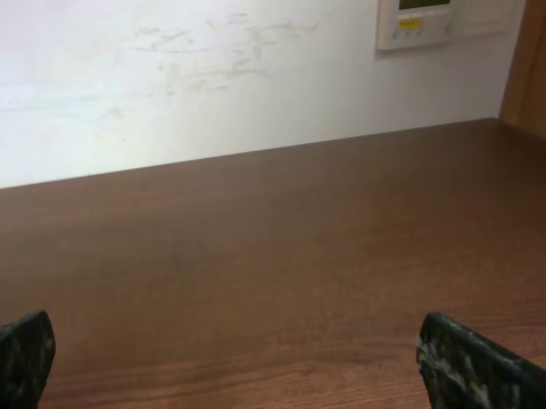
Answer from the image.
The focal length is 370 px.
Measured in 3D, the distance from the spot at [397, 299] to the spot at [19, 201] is five hundred thirty-three millimetres.
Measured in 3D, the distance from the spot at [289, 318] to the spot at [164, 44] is four hundred twenty millimetres.
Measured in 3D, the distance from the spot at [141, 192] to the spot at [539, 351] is four hundred sixty-eight millimetres.
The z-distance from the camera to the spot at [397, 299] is three hundred thirty millimetres.
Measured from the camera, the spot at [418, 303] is three hundred twenty-five millimetres away.
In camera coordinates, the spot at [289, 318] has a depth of three hundred sixteen millimetres.
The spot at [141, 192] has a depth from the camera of five hundred twenty-five millimetres.
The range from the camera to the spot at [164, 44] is five hundred seventeen millimetres.
